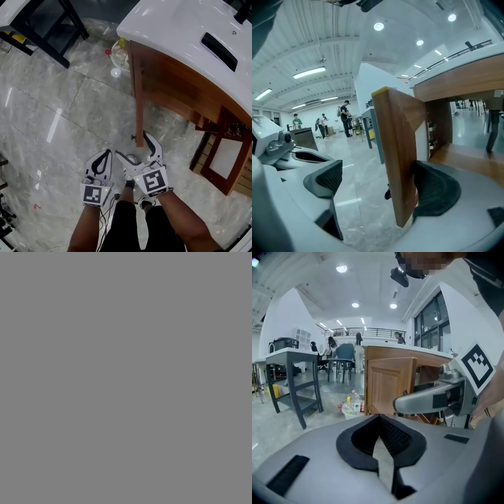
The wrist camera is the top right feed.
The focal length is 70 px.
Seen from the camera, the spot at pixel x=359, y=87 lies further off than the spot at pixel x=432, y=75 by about 273 cm.
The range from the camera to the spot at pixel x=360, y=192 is 58 cm.
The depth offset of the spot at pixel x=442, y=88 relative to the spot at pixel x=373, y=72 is -334 cm.
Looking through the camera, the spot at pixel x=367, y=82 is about 323 cm away.
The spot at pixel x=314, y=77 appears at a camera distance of 220 cm.
